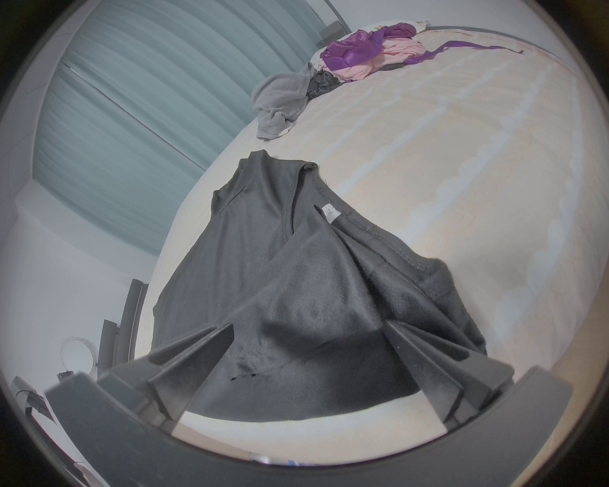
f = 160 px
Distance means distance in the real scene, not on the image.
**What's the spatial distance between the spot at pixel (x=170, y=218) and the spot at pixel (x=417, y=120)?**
The distance from the spot at pixel (x=170, y=218) to the spot at pixel (x=417, y=120) is 93.3 inches.

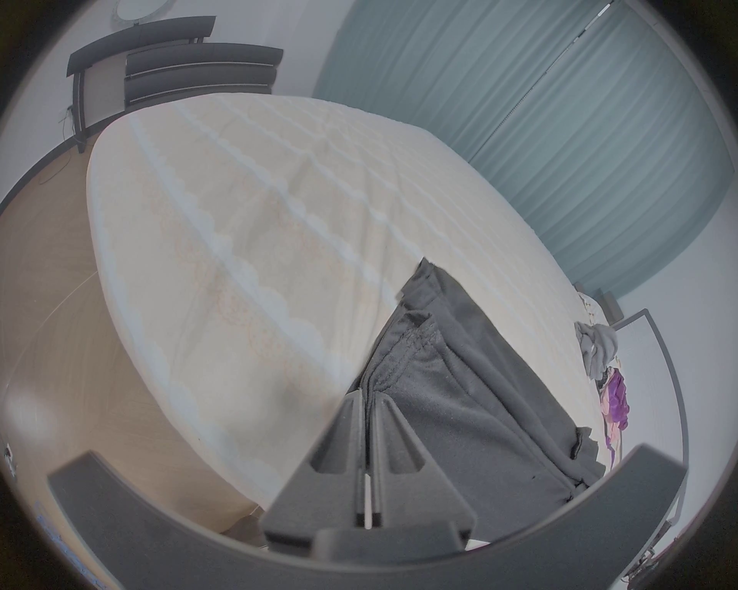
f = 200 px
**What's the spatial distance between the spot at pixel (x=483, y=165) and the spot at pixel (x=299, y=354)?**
The distance from the spot at pixel (x=483, y=165) to the spot at pixel (x=299, y=354) is 67.2 inches.

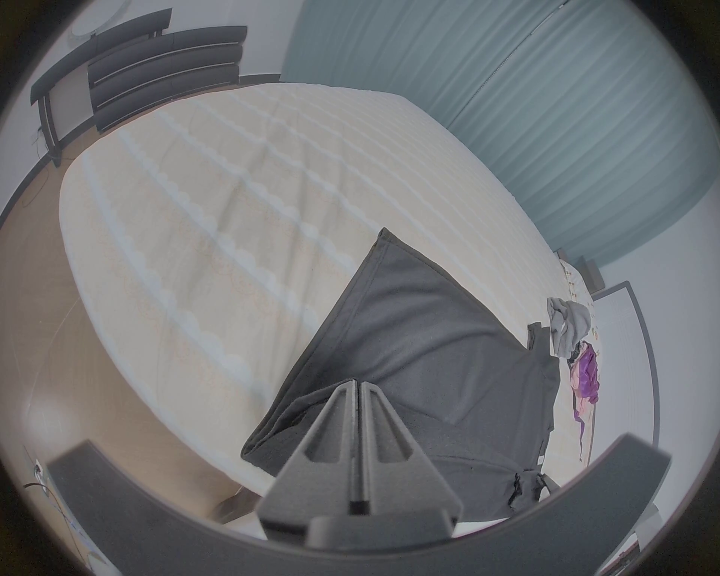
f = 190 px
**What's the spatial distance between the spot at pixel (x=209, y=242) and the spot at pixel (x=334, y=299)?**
The distance from the spot at pixel (x=209, y=242) to the spot at pixel (x=334, y=299) is 5.5 inches.

